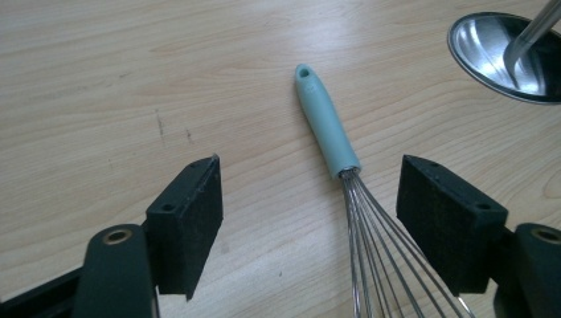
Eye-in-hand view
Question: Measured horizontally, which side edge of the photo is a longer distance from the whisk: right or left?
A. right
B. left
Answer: B

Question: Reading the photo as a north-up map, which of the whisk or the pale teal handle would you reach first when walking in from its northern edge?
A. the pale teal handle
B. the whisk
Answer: A

